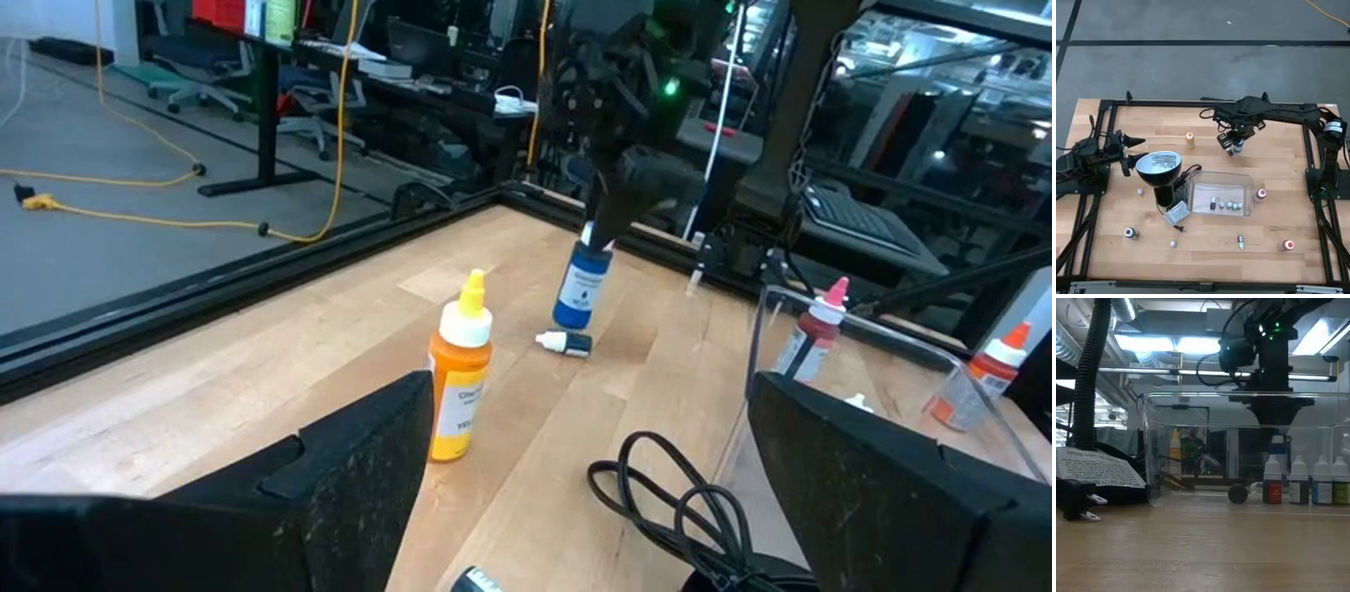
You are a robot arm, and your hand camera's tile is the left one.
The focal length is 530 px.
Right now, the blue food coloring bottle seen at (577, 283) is 36.2 centimetres from the gripper tips.
